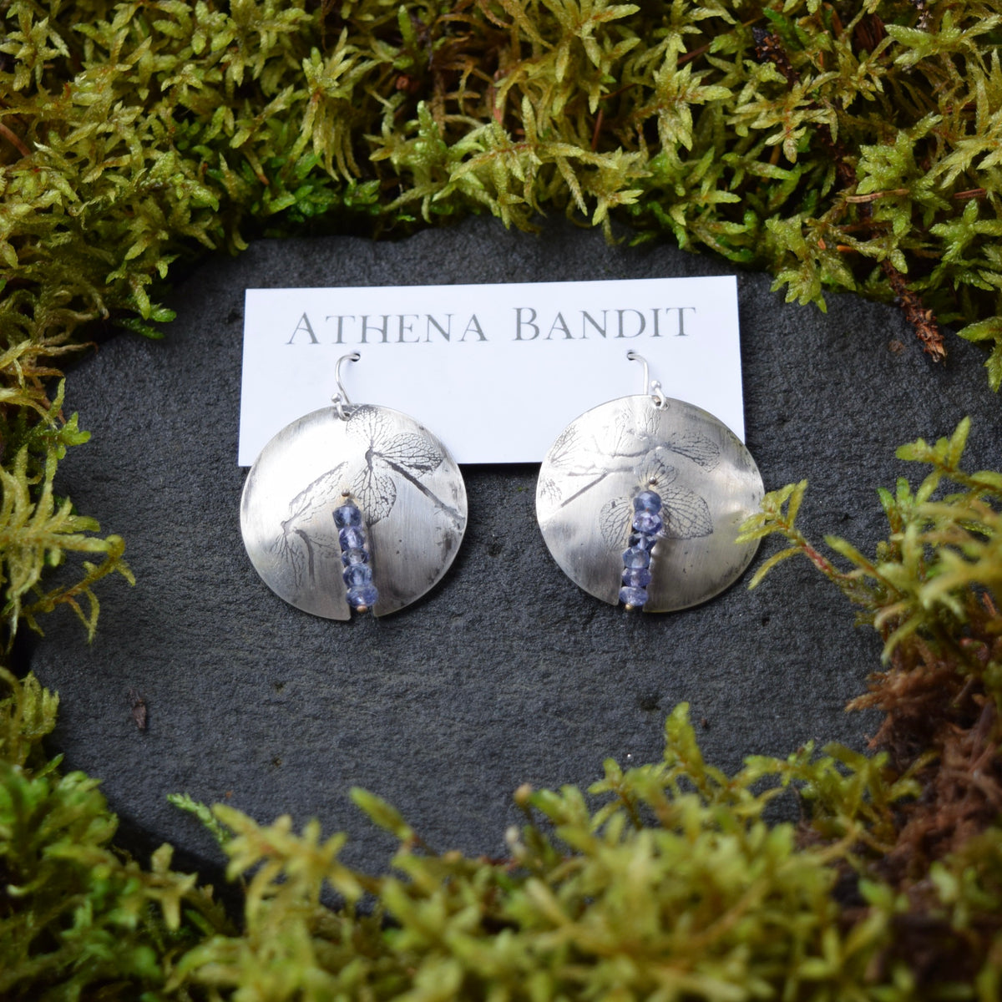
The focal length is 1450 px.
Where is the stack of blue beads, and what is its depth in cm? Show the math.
Position in the image: (640, 549)
Endpoints: (630, 608), (650, 491)
Apparent span = √((650 - 630)² + (608 - 491)²) = 119 px
True span ≈ 1.6 cm
Distance = focal length × true span / apparent span = 1450 × 1.6 / 119 = 19.5 cm
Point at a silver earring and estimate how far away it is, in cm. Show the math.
Position in the image: (352, 510)
Endpoints: (252, 562), (449, 456)
Apparent span = √((449 - 252)² + (562 - 456)²) = 224 px
True span ≈ 3.2 cm
Distance = focal length × true span / apparent span = 1450 × 3.2 / 224 = 20.7 cm
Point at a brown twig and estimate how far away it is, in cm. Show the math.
Position in the image: (917, 314)
Endpoints: (885, 260), (943, 359)
Apparent span = √((943 - 885)² + (359 - 260)²) = 115 px
True span ≈ 1.6 cm
Distance = focal length × true span / apparent span = 1450 × 1.6 / 115 = 20.2 cm
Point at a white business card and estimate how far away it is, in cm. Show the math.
Position in the image: (491, 356)
Endpoints: (246, 364), (740, 347)
Apparent span = √((740 - 246)² + (364 - 347)²) = 494 px
True span ≈ 7.3 cm
Distance = focal length × true span / apparent span = 1450 × 7.3 / 494 = 21.4 cm
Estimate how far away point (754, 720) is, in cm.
19.8
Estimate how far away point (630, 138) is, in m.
0.214
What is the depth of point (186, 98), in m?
0.212
